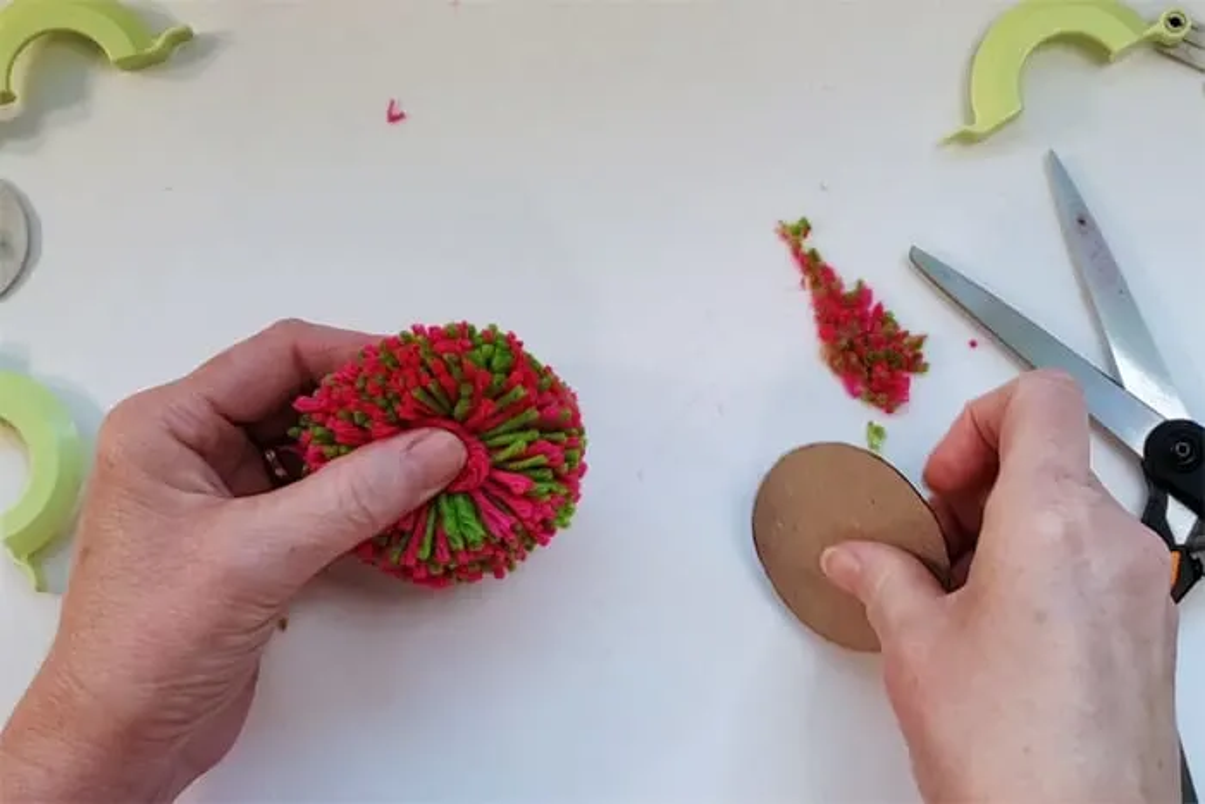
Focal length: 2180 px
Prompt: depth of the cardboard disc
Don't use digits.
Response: Sixty-five centimetres

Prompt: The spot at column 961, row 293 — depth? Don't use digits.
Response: Sixty-eight centimetres

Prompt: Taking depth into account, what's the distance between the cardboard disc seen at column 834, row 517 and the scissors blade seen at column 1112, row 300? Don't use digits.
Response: Twelve centimetres

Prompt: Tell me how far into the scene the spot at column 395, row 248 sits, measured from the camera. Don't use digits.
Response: Sixty-nine centimetres

